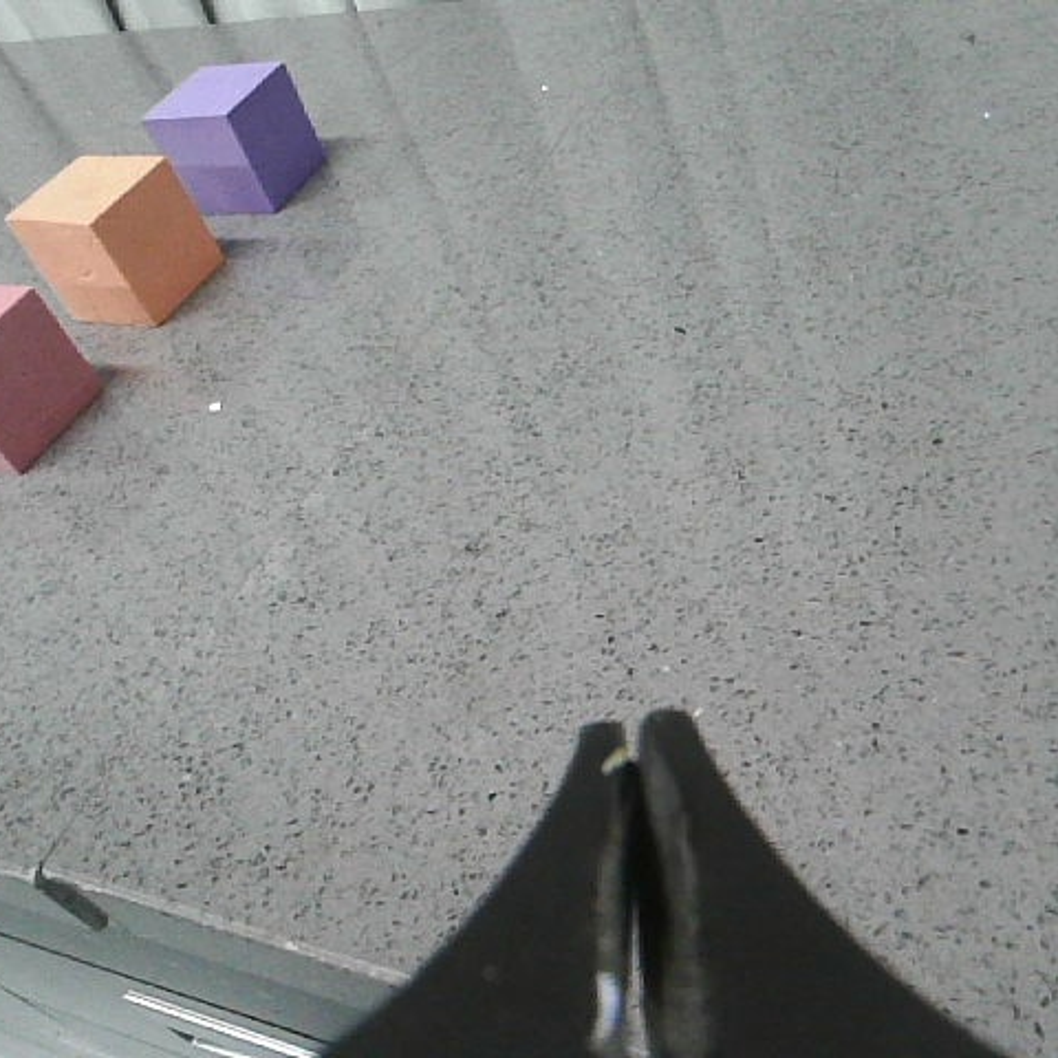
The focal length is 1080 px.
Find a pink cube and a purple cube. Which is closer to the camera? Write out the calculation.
Pink cube: at (14, 380), depth ≈ 47.6 cm
Purple cube: at (234, 133), depth ≈ 58.1 cm
Depths: 47.6 < 58.1
Closer: pink cube
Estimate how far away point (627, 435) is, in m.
0.418
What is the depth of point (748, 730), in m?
0.315
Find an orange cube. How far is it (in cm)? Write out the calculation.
Position in the image: (113, 230)
Edges: (67, 166), (173, 312)
Span in the image = sqrt((173 - 67)^2 + (312 - 166)^2) = 180 px
Physical span ≈ 8.8 cm
Depth = focal length * physical span / span in the image = 1080 * 8.8 / 180 = 52.8 cm
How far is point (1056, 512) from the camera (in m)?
0.346
